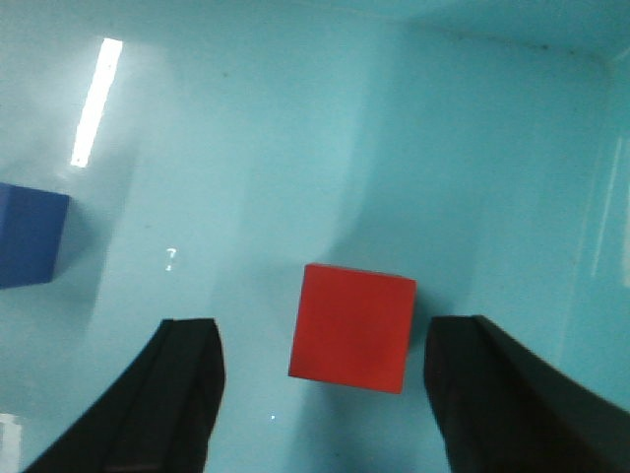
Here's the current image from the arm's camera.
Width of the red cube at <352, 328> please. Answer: 1.5 inches.
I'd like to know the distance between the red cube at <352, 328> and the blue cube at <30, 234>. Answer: 4.7 inches.
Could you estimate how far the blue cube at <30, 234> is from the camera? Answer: 6.9 inches.
